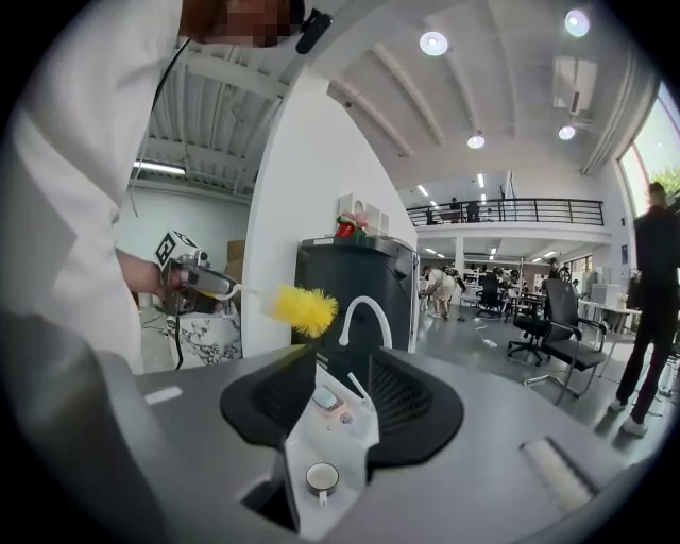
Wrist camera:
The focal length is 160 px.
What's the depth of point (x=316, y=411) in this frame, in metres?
Around 0.382 metres.
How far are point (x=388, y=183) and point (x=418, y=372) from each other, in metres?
Around 3.393 metres.
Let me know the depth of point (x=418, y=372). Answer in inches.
Around 2.4 inches.
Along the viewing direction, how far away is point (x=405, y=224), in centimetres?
Around 341.9 centimetres.
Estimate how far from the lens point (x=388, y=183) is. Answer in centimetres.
Around 286.2 centimetres.
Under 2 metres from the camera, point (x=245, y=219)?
No.
